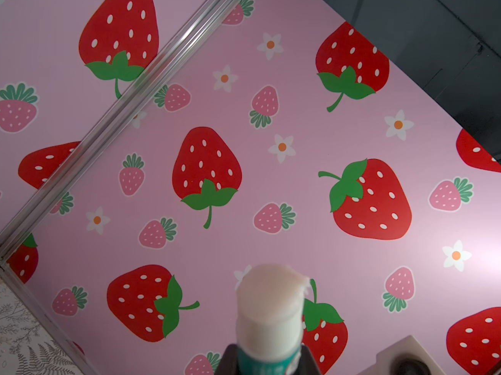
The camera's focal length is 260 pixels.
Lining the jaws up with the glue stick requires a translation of 4 mm left and 30 mm up.
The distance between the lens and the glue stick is 67 mm.
